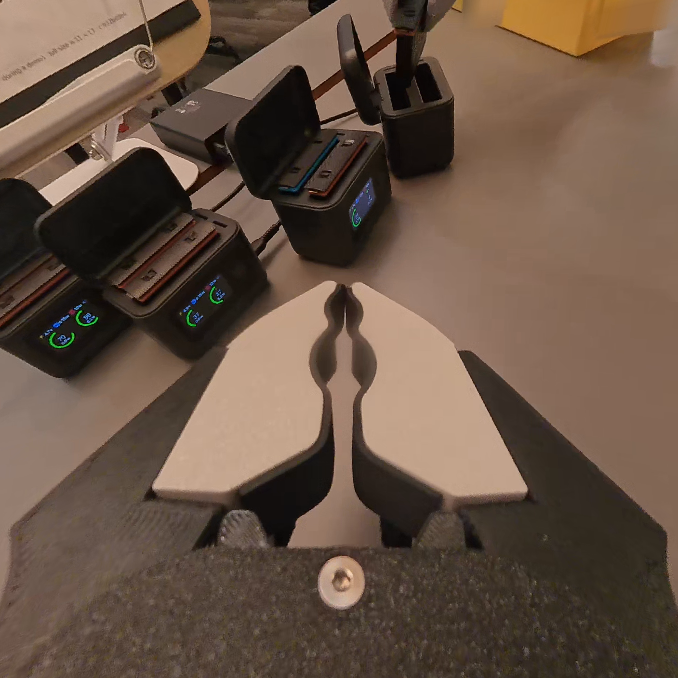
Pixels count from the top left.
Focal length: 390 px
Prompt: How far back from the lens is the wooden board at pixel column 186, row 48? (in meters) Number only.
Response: 0.261

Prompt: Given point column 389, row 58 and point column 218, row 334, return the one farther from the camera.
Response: point column 389, row 58

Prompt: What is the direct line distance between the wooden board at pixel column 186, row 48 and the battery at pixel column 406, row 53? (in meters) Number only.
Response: 0.154

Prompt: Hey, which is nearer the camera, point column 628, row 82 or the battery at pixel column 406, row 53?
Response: battery at pixel column 406, row 53

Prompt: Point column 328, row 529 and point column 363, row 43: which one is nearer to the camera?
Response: point column 328, row 529

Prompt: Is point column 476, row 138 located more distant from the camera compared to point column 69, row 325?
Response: yes

